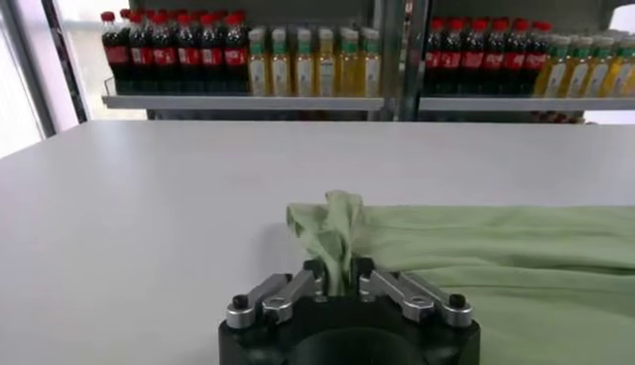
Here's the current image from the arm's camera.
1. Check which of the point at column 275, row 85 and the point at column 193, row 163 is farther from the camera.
the point at column 275, row 85
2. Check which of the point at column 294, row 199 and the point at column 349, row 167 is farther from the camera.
the point at column 349, row 167
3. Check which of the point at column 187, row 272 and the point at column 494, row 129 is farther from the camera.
the point at column 494, row 129
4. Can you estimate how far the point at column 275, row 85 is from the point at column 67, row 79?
583 mm
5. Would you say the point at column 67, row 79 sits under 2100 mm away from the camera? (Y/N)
Y
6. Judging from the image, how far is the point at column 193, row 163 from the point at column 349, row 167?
192 mm
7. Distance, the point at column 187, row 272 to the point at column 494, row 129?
524 mm
